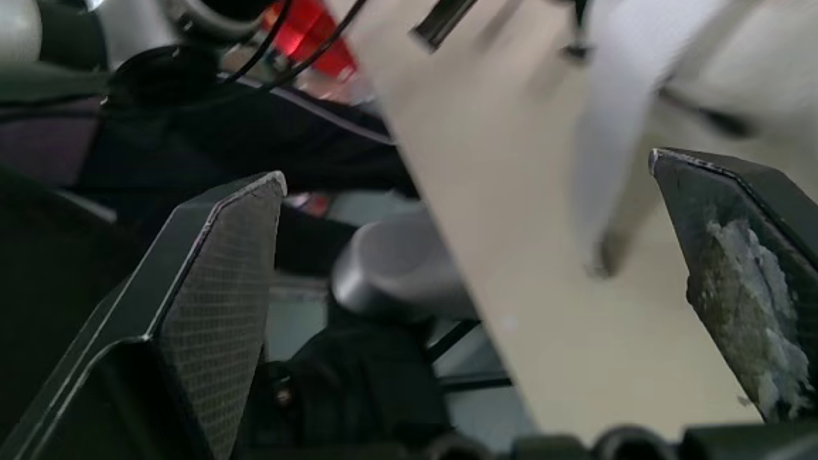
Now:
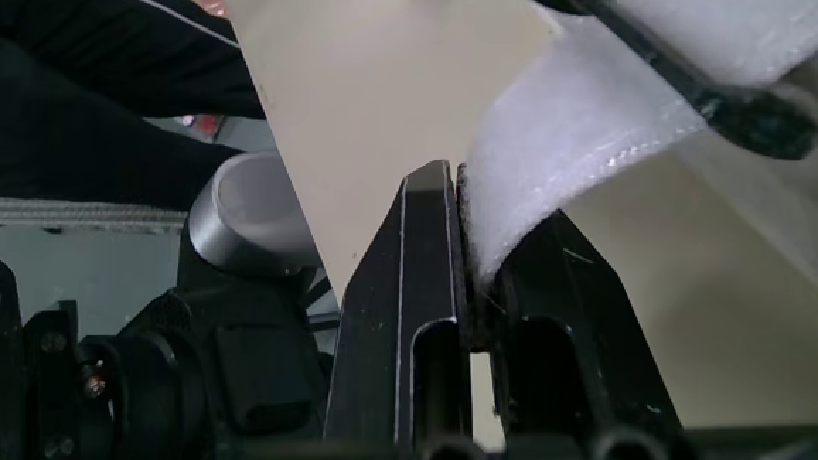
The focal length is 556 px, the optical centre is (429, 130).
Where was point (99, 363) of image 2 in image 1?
[286, 379]
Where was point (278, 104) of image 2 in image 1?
[424, 173]
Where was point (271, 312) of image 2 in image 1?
[404, 350]
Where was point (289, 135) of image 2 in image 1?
[434, 195]
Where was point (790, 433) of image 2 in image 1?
on the gripper
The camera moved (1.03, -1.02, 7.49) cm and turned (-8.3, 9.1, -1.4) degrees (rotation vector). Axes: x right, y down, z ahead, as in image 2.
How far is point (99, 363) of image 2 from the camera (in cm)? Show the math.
In image 1: (286, 379)
Lens distortion: small
With the camera's turn undone = (286, 379) rotated by (8.3, -9.1, 1.4) degrees = (192, 294)
Parallax in x = 192 − 99 = 93 px
Pixels from centre = 192 − 429 = -237 px
Depth = (focal length × move right − pixels from centre × move ahead) ÷ parallax = (556 × 1.03 − (-237) × 7.49) ÷ 93 = (572.68 − (-1775.13)) ÷ 93 = 2347.81 ÷ 93 = 25.2 cm
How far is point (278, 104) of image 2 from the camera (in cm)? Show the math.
In image 1: (424, 173)
Lens distortion: small
With the camera's turn undone = (424, 173) rotated by (8.3, -9.1, 1.4) degrees = (335, 91)
Parallax in x = 335 − 278 = 57 px
Pixels from centre = 335 − 429 = -94 px
Depth = (focal length × move right − pixels from centre × move ahead) ÷ parallax = (556 × 1.03 − (-94) × 7.49) ÷ 57 = (572.68 − (-704.06)) ÷ 57 = 1276.74 ÷ 57 = 22.4 cm
